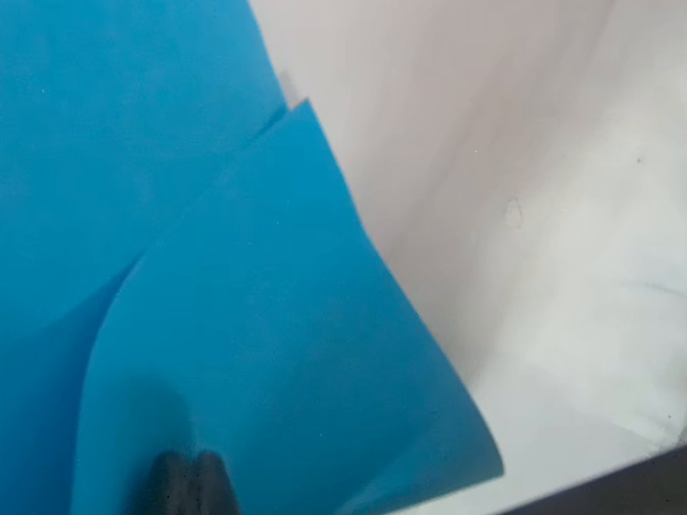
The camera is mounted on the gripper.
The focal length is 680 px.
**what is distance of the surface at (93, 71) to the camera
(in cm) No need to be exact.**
Looks like 7 centimeters.

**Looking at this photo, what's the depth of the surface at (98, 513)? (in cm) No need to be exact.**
The depth is 9 centimeters.

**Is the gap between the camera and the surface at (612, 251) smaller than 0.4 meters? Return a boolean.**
True

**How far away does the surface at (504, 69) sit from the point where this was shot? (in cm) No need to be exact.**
16 centimeters or so.

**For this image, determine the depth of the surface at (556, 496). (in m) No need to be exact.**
It's about 0.11 meters away.

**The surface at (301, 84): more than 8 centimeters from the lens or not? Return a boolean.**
True

